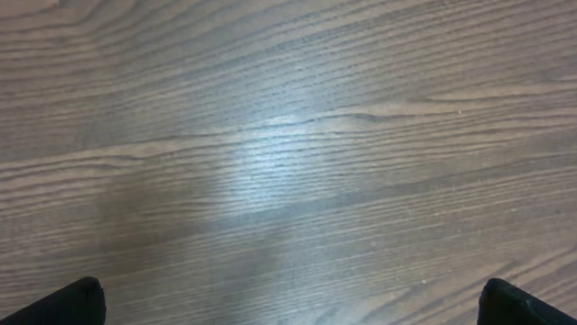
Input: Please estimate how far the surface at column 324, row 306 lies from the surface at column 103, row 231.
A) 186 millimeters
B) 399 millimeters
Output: A
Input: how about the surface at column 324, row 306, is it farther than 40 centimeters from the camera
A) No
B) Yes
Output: A
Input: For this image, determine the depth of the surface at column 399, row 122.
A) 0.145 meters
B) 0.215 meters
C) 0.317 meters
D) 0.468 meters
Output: C
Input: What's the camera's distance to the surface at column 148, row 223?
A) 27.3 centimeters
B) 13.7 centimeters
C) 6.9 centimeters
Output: A
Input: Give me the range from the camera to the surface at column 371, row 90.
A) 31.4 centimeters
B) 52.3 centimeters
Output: A
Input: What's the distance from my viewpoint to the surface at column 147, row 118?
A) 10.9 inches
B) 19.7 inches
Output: A
